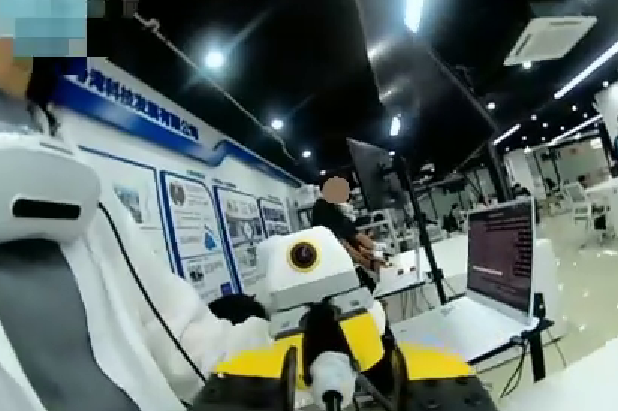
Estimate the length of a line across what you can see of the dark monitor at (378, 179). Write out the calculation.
Physical size ≈ 34.0 cm
Edges: (368, 144), (386, 208)
Size in the image = √((386 − 368)² + (208 − 144)²) = 66 px
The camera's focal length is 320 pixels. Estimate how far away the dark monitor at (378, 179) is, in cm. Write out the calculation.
Depth = focal length × physical size / size in the image = 320 × 34.0 / 66 = 164.8 cm
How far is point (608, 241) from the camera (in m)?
3.175
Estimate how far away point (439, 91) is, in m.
0.498
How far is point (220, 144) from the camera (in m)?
2.945
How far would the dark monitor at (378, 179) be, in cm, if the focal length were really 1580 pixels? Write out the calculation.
Depth = focal length × physical size / size in the image = 1580 × 34.0 / 66 = 813.9 cm
